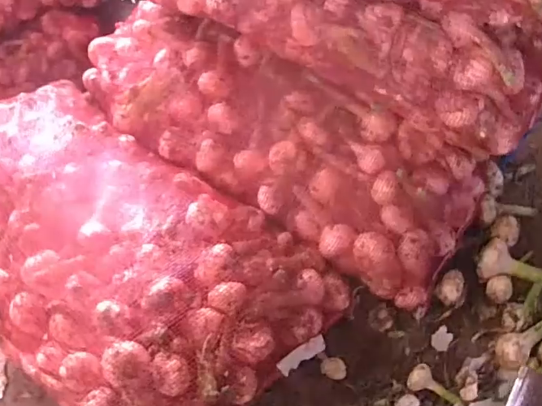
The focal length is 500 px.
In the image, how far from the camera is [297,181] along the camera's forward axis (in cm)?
68.5

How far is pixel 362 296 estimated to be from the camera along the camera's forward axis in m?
0.731

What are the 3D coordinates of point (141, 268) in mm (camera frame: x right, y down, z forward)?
(-158, 84, 602)

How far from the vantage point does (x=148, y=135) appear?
77.3cm

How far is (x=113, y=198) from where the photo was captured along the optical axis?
0.674 metres

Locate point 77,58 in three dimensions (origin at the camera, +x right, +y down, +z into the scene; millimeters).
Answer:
(-399, -298, 947)

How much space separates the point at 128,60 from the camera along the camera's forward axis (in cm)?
79.5

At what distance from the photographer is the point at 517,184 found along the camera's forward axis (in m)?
0.779

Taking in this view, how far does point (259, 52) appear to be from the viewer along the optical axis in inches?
28.88

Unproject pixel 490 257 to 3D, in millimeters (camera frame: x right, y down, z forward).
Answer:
(319, 87, 667)

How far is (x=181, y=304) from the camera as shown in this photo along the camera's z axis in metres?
0.577

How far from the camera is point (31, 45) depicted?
2.978 feet
